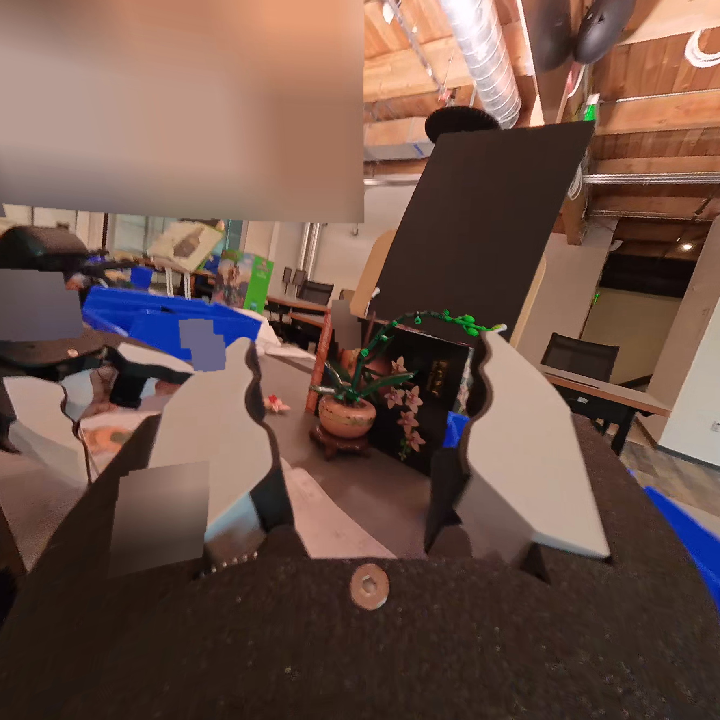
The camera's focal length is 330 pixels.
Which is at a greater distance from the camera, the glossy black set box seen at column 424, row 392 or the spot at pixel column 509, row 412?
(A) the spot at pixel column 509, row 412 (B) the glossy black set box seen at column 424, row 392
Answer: (B) the glossy black set box seen at column 424, row 392
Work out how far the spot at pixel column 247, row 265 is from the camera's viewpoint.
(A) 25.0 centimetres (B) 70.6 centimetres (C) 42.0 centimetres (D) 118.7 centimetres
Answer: (D) 118.7 centimetres
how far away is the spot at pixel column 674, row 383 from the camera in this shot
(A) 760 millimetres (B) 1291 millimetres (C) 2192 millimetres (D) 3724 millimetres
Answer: (D) 3724 millimetres
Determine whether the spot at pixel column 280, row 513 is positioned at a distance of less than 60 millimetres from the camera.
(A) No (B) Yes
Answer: (A) No
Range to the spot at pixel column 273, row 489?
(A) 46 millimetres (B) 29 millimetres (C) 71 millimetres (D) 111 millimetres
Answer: (C) 71 millimetres
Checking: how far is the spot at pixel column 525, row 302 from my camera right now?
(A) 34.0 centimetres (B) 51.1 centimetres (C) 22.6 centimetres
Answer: (B) 51.1 centimetres
